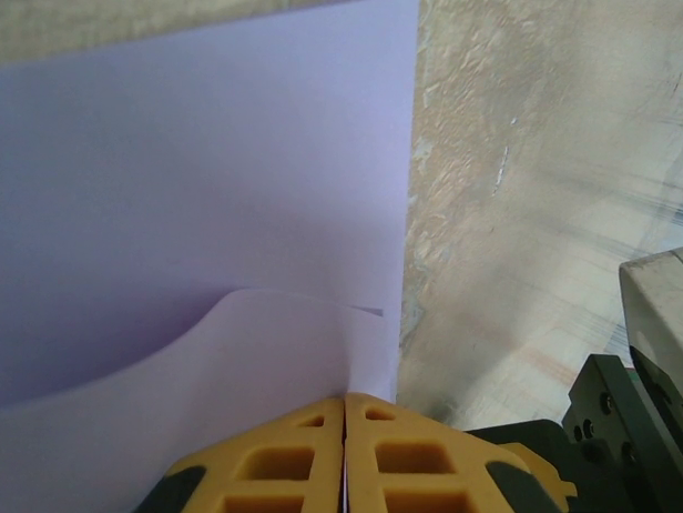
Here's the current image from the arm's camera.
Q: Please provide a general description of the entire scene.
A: A pale purple sheet with a curled, folded-over portion lies on a worn, beige surface with rough and shiny patches. Yellow-orange gripper fingers with cut-out openings reach in from the bottom edge, at the folded part of the sheet. Dark mechanical parts and a pale, blocky object are visible at the lower right.
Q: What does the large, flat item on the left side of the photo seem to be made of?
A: It appears to be made of paper.
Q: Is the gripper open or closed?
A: The gripper appears to be closed, as the tips of its fingers are together.
Q: Could you tell me how far apart the tabletop seen at (541, 159) and the spot at pixel (563, 476) really are? (Unit: centimeters) Digits only.
A: 8.8
Q: What's the 3D distance the spot at pixel (610, 59) to the lilac sheet seen at (187, 180)? (Unit: centimeters) Digits only.
A: 14.0
Q: What's the distance from my viewpoint to the lilac sheet seen at (187, 180)? (Unit: centimeters) Digits only.
A: 4.7
